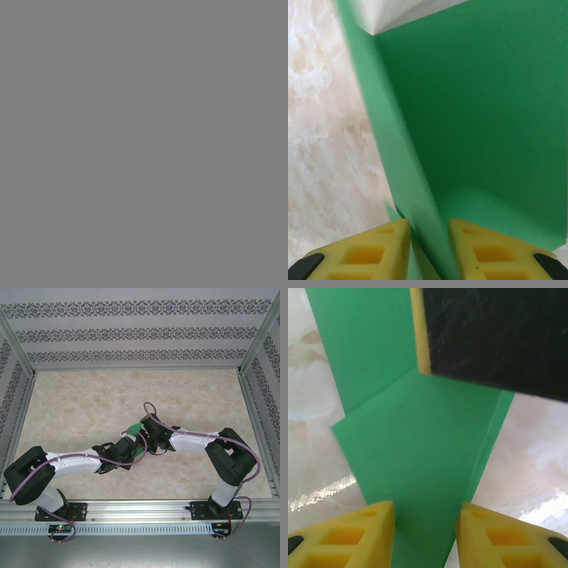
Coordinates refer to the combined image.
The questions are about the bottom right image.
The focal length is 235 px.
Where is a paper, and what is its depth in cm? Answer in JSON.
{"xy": [416, 449], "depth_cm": 10.3}
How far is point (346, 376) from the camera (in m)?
0.118
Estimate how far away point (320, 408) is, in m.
0.118
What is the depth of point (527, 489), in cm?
12.0
